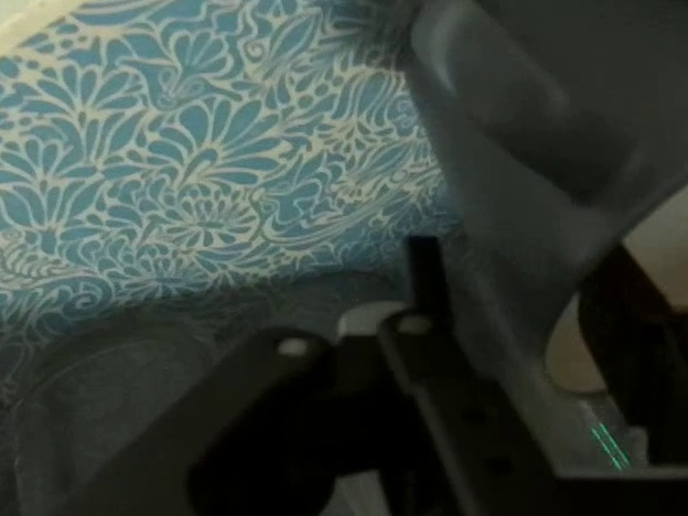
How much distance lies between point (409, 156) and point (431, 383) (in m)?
0.170

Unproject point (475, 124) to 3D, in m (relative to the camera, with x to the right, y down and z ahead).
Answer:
(0.030, -0.031, 0.184)

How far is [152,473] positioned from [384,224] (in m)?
0.200

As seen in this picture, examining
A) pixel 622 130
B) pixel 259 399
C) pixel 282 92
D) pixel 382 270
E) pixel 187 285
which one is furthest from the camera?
pixel 382 270

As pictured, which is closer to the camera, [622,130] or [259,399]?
[259,399]

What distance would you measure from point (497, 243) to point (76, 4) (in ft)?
0.352

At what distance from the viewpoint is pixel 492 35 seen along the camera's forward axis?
0.187 meters

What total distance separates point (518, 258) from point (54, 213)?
0.409 ft

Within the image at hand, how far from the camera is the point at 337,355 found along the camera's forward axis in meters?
0.126

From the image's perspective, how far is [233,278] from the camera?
0.273 m

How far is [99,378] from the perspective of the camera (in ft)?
0.814

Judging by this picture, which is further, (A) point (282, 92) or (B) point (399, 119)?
(B) point (399, 119)

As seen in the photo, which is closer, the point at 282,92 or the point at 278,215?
the point at 282,92

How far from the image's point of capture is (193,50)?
199mm

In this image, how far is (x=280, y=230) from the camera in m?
0.265

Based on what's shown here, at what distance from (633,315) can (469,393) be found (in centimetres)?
5.0

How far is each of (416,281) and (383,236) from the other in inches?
5.90

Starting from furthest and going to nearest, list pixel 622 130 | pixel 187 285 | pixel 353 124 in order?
pixel 187 285 > pixel 353 124 > pixel 622 130

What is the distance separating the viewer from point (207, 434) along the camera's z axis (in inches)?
3.99

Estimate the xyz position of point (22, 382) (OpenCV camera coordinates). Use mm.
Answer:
(-102, 39, 264)

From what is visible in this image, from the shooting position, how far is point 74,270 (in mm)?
238

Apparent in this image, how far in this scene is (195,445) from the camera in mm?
100

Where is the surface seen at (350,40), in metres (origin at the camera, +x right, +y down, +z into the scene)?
(0.002, -0.060, 0.219)
